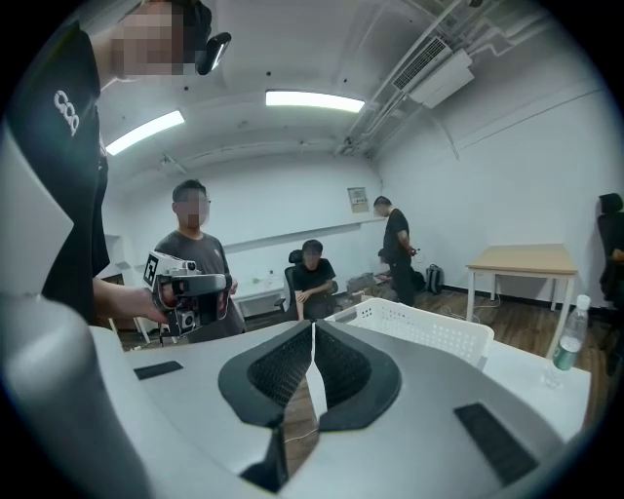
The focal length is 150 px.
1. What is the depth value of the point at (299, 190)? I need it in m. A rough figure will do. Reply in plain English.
2.7 m or so.
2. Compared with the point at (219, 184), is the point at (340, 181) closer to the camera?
No
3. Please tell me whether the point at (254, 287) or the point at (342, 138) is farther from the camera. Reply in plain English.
Probably the point at (342, 138).
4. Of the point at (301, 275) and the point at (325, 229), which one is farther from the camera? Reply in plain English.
That's the point at (325, 229).
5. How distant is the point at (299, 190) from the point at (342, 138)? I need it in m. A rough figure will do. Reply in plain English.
Estimated: 1.3 m.
